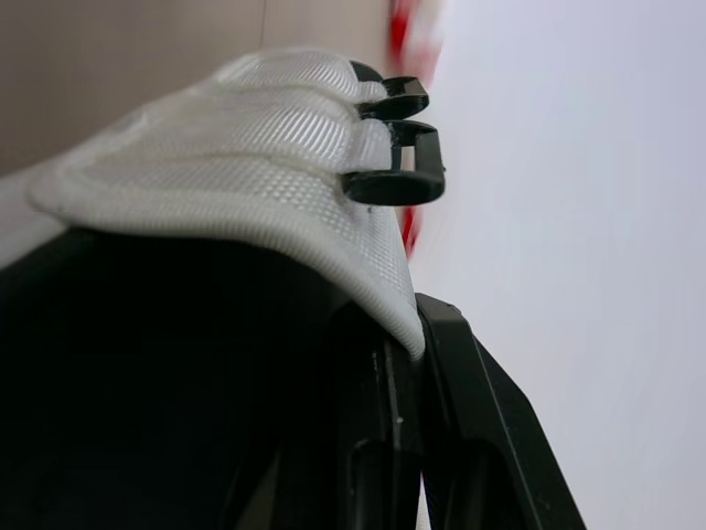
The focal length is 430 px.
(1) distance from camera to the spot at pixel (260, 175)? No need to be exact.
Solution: 0.06m.
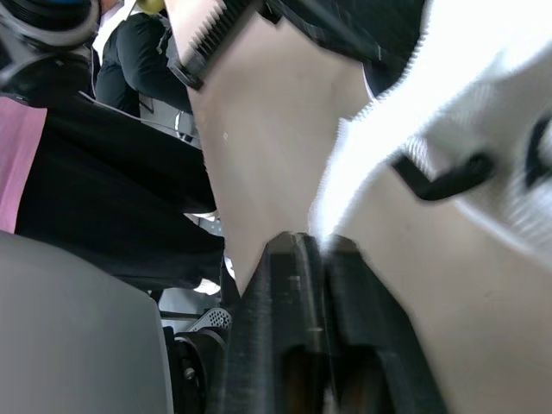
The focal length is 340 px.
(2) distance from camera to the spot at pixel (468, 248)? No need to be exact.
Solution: 0.11m.
